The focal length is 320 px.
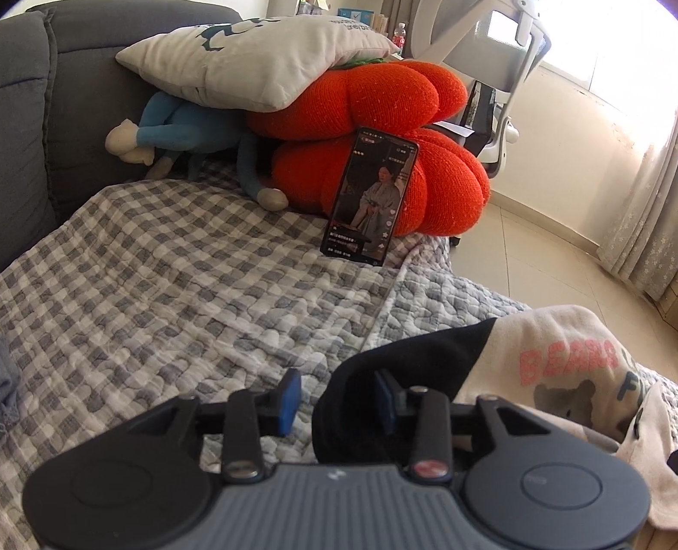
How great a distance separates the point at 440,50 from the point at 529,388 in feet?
2.839

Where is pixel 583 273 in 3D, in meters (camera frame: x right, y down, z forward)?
(1.436, -0.039, 1.492)

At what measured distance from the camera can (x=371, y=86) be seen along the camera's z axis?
0.365 metres

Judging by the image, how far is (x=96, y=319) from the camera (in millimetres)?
241

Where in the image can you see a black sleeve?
[409,358]

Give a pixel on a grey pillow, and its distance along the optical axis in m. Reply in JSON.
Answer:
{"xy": [254, 57], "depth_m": 0.333}

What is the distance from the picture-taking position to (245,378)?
0.744ft

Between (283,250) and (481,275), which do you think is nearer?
(283,250)

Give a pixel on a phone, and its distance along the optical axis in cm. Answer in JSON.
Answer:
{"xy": [368, 199], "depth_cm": 36.2}

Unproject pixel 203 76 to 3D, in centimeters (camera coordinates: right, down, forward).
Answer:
(-18.0, -27.4, 34.8)

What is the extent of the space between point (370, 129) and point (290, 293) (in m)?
0.210

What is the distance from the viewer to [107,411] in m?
0.175

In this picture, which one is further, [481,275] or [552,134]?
[552,134]

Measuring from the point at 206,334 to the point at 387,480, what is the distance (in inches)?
9.24

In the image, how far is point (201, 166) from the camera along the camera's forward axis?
1.795 ft

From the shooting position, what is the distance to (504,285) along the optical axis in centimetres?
117.8

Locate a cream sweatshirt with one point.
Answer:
[569, 362]

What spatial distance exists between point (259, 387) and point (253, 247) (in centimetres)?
18.9

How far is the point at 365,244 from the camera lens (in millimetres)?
370

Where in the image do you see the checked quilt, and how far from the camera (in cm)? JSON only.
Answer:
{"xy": [168, 276], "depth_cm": 29.9}

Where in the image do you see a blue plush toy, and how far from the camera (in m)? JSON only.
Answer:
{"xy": [168, 134], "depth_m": 0.392}

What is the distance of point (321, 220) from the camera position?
0.418 metres

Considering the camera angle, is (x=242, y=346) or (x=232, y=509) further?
(x=242, y=346)
